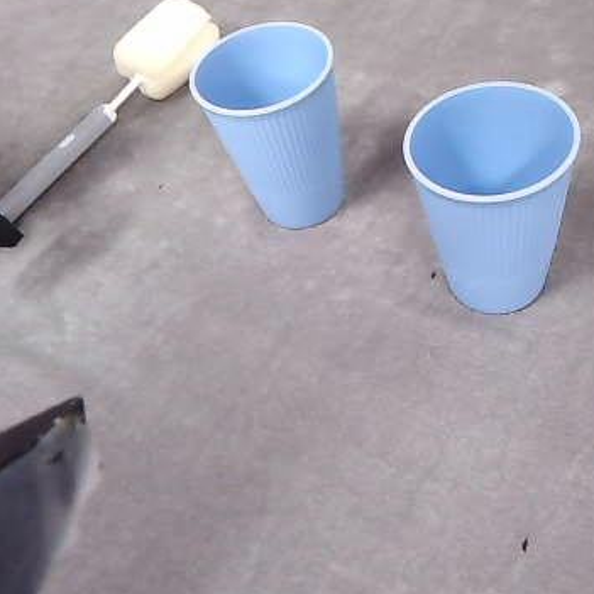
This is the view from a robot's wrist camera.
Measured along the approach axis, the fingertips are short of the blue ribbed cup located at <493, 148> by 288 millimeters.
The side-to-side move that centers the gripper on the blue ribbed cup located at <493, 148> is 71 millimeters right.
